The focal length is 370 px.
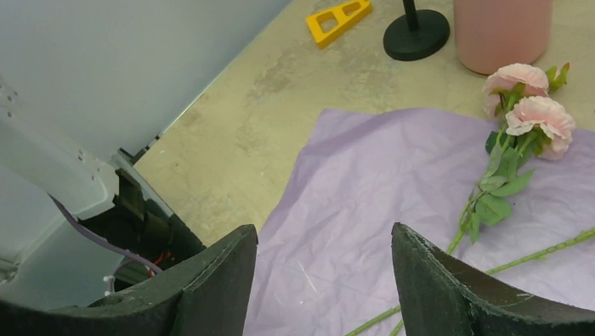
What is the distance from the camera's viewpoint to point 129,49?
0.736 metres

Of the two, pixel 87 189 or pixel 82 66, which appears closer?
pixel 87 189

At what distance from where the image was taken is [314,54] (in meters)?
0.715

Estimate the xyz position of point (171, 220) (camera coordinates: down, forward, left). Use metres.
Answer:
(0.087, 0.618, 0.206)

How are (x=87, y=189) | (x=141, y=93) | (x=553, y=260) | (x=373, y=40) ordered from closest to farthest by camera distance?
(x=553, y=260) → (x=87, y=189) → (x=373, y=40) → (x=141, y=93)

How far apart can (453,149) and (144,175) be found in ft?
1.866

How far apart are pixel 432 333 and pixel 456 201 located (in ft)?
1.269

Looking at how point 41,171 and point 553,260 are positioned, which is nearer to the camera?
point 553,260

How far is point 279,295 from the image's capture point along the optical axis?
0.472m

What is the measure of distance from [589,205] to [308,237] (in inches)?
12.95

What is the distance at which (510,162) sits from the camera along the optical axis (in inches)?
15.43

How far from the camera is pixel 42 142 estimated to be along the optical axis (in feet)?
1.329

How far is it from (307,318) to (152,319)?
41.3 cm

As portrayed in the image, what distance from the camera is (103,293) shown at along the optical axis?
1.981ft

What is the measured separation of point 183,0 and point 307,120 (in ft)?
1.227

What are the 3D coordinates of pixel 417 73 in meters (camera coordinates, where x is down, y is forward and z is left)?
(-0.150, 0.580, -0.191)

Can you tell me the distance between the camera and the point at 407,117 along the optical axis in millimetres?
518

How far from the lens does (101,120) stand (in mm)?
758

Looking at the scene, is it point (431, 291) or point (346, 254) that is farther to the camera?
point (346, 254)

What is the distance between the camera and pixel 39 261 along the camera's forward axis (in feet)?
2.363

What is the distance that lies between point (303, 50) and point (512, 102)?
1.368 ft

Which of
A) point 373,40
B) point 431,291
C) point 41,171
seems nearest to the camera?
point 431,291

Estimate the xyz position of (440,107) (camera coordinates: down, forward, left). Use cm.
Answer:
(-8.8, 52.6, -20.9)
